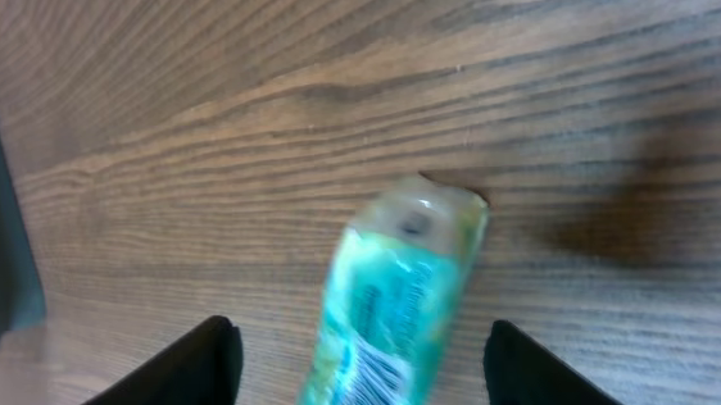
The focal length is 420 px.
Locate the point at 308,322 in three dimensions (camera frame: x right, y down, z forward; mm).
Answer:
(-22, 51, 177)

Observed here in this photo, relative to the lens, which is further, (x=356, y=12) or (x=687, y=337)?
(x=356, y=12)

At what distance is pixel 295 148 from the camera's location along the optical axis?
0.523ft

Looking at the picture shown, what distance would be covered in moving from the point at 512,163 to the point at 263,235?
4.27 inches

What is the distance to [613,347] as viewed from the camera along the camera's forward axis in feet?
0.373

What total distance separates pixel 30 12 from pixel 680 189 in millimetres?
339

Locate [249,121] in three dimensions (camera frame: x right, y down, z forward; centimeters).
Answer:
(-4.5, -3.3, 16.9)

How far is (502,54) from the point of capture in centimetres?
11.2

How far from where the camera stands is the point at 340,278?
117mm

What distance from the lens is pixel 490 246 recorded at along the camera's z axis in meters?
0.126

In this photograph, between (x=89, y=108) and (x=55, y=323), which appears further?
(x=55, y=323)

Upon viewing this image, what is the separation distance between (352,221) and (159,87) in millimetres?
120

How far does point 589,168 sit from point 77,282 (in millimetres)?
335

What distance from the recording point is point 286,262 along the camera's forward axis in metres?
0.176

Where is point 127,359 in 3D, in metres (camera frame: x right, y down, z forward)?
(-0.159, 0.107, 0.283)

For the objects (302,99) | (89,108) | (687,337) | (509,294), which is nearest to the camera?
(687,337)

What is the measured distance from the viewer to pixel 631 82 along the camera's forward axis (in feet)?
0.320

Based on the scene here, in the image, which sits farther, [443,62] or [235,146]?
[235,146]

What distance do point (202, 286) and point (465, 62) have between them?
16.9 centimetres

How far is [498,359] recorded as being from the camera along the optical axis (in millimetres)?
88

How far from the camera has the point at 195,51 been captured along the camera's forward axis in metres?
0.177

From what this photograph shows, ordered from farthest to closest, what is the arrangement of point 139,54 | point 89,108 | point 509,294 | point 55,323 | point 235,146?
point 55,323
point 89,108
point 139,54
point 235,146
point 509,294

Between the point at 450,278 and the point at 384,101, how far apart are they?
60 millimetres
